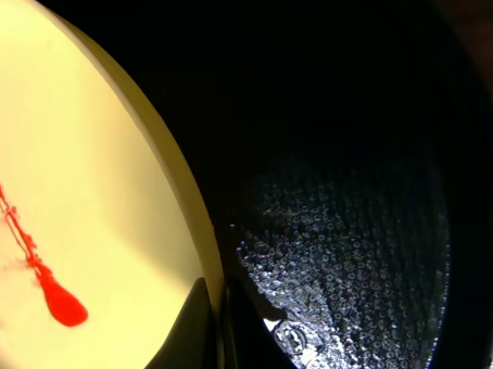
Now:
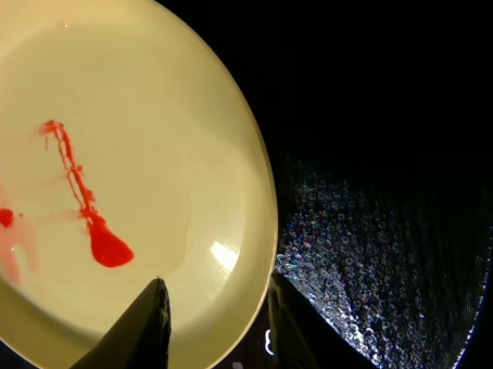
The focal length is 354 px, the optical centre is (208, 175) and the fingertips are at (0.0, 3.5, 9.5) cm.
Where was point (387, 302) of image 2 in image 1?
[363, 314]
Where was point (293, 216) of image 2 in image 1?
[280, 238]
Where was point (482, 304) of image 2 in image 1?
[444, 314]
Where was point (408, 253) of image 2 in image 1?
[380, 269]
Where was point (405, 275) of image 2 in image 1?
[378, 289]
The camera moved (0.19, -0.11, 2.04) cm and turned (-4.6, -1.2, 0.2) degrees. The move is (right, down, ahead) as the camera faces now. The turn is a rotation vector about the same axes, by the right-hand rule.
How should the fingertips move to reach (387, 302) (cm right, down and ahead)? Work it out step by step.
Match in image 1: (363, 314)
Lens distortion: small
Without the rotation = (363, 314) rotated by (4.6, 1.2, -0.2) degrees = (368, 283)
Parallax in x = 368 − 387 = -19 px
Pixels from centre = 368 − 208 = 160 px
Depth = (focal length × move right − pixels from centre × move ahead) ÷ parallax = (354 × 0.19 − 160 × 2.04) ÷ (-19) = (67.26 − 326.4) ÷ (-19) = -259.14 ÷ (-19) = 13.6 cm
Right of the camera = (x − centre x) × depth ÷ focal length = (387 − 208) × 13.6 ÷ 354 = 6.9 cm
Down from the camera = (y − centre y) × depth ÷ focal length = (302 − 175) × 13.6 ÷ 354 = 4.9 cm
From the fingertips = (right, down, depth) − fingertips = (6.9, 4.9, 13.6) − (0.0, 3.5, 9.5) = (6.9, 1.4, 4.1) cm
Between the fingers? no
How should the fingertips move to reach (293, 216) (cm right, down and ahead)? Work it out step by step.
Match in image 1: (280, 238)
Lens distortion: small
Without the rotation = (280, 238) rotated by (4.6, 1.2, -0.2) degrees = (287, 209)
Parallax in y = 209 − 216 = -7 px, too small to triangulate
Depth by eye ≈ 14.2 cm
Right of the camera = (x − centre x) × depth ÷ focal length = (293 − 208) × 14.2 ÷ 354 = 3.4 cm
Down from the camera = (y − centre y) × depth ÷ focal length = (216 − 175) × 14.2 ÷ 354 = 1.6 cm
From the fingertips = (right, down, depth) − fingertips = (3.4, 1.6, 14.2) − (0.0, 3.5, 9.5) = (3.4, -1.9, 4.7) cm
Between the fingers? no
